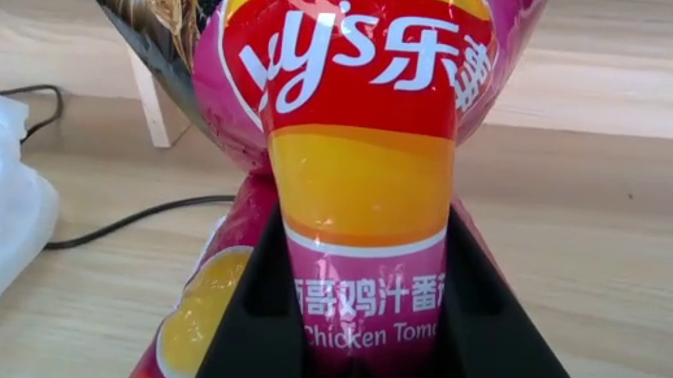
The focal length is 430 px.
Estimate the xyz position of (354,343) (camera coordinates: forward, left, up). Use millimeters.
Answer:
(70, -3, -26)

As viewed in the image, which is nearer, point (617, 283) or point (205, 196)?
point (617, 283)

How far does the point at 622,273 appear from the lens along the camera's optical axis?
11.15 inches

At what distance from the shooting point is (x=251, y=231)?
12.4 cm

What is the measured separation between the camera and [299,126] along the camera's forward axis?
70mm

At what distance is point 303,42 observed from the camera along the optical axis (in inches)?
2.85

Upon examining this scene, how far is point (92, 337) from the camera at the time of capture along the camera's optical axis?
0.246 meters

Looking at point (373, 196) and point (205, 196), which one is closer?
point (373, 196)

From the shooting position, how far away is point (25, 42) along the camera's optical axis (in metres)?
0.494

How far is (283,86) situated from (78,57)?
528 mm

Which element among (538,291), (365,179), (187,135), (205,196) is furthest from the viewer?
(187,135)

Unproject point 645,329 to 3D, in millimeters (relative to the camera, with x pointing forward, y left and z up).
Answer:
(248, -181, -82)

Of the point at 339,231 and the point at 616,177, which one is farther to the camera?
the point at 616,177

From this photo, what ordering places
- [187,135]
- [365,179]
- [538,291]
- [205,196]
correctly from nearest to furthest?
[365,179] < [538,291] < [205,196] < [187,135]

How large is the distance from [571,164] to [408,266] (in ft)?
1.250

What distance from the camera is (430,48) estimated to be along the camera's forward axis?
71 mm

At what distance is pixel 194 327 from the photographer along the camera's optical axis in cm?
10.5

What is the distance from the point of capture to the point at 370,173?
0.067m

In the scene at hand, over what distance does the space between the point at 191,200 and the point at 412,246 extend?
12.28 inches

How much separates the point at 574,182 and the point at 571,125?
0.319ft

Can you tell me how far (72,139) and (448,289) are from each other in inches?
18.95

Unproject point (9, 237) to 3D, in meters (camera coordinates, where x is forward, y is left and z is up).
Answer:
(0.263, 0.208, -0.031)

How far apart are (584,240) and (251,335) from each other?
0.308m
